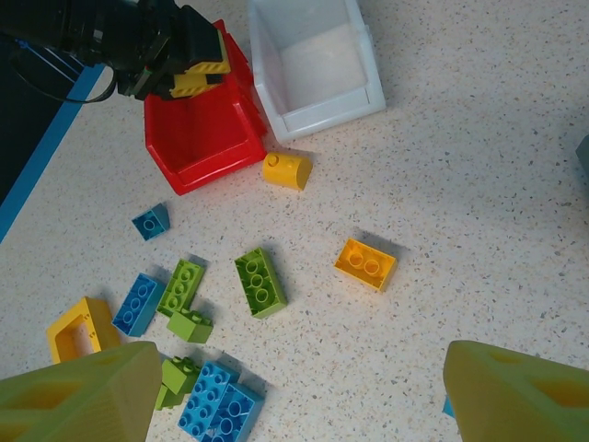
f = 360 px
what's the real distance the orange brick at [365, 263] to the desk at [479, 138]
Use inches. Digits only. -> 6.6
What's the range from the camera to the desk at [479, 138] (inches)? Digits only. -> 13.6
Compare pixel [203, 148] with pixel [115, 37]: which one is closer to the camera? -> pixel [115, 37]
Now find how far pixel [285, 368] is from pixel [573, 395]. Use inches. Digits only. -> 11.5
How far into the scene is the orange brick at [365, 263], counting from the camera (inches)? Digits only. -> 12.7
In the actual world, pixel [115, 37] is how far from pixel [163, 218] (inches)? Digits only. -> 8.3
camera to pixel [573, 395] distance pls
Use inches. Digits only. -> 2.7
Please report the distance between the lens and pixel [163, 218]. Use inches. Digits only. -> 17.5
